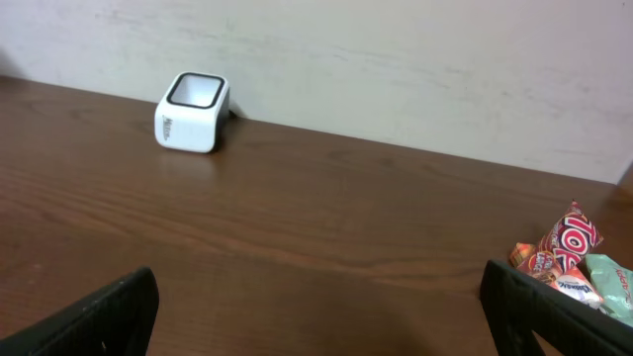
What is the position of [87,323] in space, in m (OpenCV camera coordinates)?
(-0.048, 0.031, 0.067)

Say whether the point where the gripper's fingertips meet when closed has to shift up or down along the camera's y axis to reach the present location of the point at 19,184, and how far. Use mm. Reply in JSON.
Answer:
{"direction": "up", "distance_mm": 26}

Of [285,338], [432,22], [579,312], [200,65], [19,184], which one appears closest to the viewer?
[579,312]

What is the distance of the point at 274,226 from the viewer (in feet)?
1.20

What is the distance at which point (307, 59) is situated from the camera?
55.2cm

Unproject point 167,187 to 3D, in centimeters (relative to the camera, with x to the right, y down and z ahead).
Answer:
(-18.1, 1.3, 39.8)

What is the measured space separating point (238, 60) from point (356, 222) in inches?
14.12

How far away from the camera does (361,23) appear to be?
1.695ft

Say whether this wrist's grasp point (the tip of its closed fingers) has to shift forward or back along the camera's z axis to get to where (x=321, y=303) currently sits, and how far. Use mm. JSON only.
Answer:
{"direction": "forward", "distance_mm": 192}

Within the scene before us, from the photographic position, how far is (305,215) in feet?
1.29

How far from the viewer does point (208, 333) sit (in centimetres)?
24.6

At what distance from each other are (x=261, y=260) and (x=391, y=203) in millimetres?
207

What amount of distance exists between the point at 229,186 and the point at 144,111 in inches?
11.37

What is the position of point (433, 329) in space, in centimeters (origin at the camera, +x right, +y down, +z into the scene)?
(10.5, 13.4, 27.9)

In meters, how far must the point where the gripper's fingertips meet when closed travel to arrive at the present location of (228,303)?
0.21

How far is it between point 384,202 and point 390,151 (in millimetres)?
173

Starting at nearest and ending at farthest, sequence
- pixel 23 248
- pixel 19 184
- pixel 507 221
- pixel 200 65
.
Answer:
pixel 23 248
pixel 19 184
pixel 507 221
pixel 200 65

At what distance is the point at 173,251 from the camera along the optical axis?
0.31m

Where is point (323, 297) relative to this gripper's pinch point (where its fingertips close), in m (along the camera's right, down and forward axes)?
(0.010, 0.075, 0.198)

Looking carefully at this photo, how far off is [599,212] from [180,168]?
0.65 meters

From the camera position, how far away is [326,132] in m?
0.62

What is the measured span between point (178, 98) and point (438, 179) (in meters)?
0.42

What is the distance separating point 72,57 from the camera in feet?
1.91

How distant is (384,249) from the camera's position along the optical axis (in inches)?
14.19

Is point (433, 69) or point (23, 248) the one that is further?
point (433, 69)

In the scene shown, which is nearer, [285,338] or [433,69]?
[285,338]

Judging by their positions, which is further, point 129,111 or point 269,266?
point 129,111
